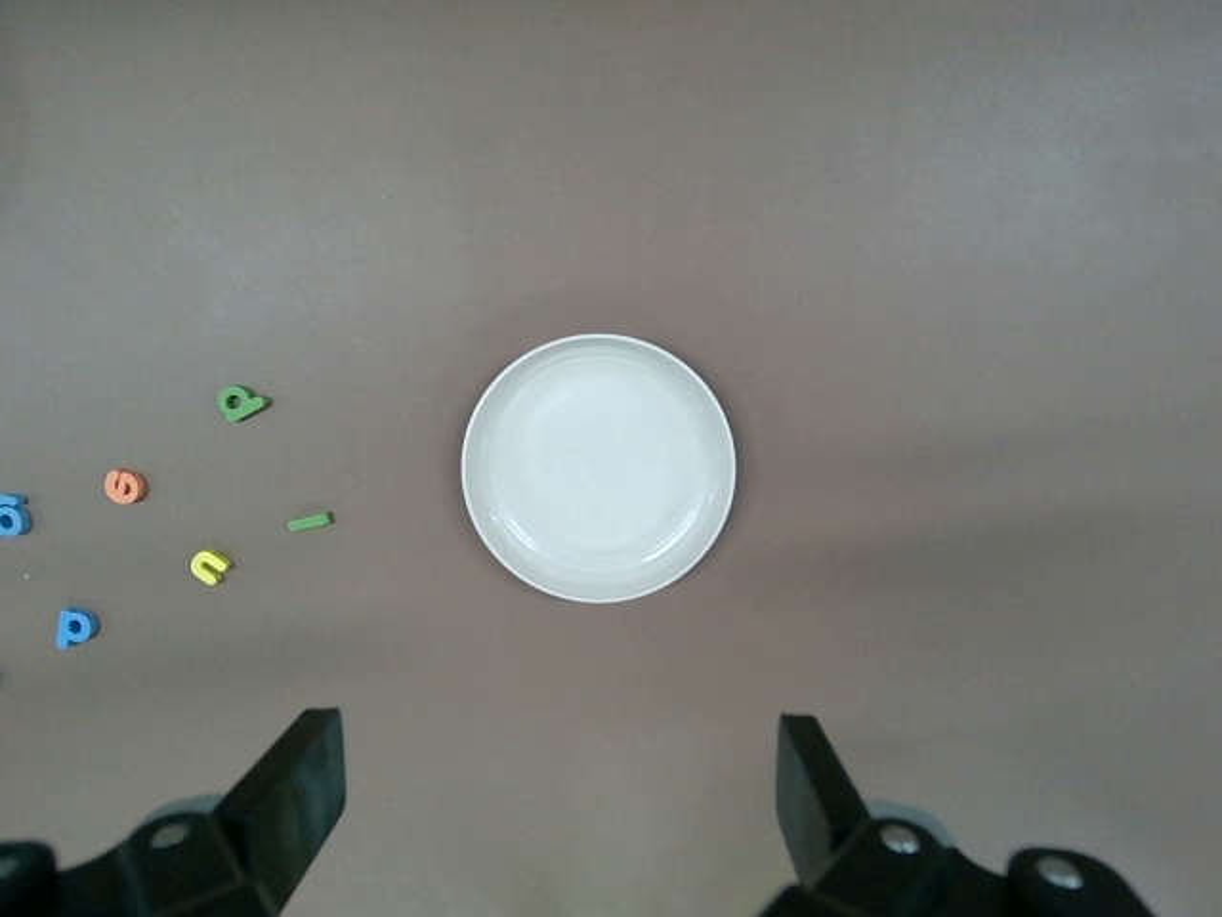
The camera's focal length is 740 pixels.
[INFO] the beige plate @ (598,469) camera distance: 0.555m
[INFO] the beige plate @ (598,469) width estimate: 0.199m
